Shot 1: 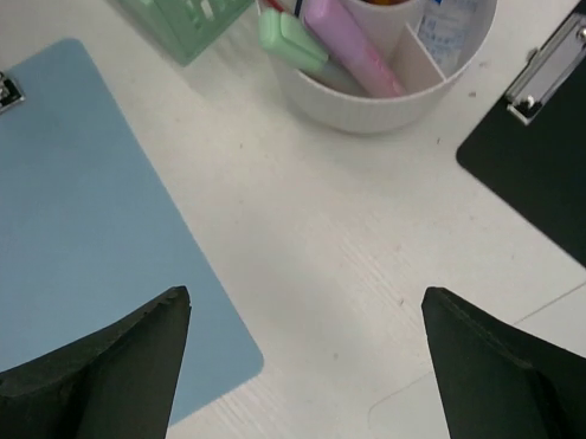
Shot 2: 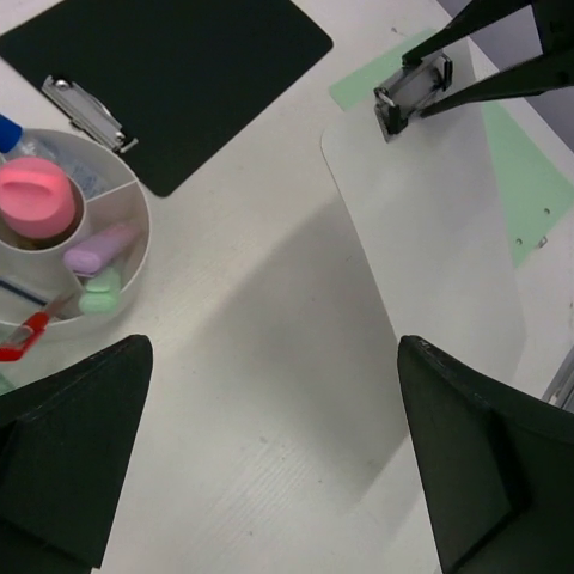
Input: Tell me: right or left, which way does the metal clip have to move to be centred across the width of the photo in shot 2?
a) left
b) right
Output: b) right
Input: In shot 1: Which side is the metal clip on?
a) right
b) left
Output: a) right
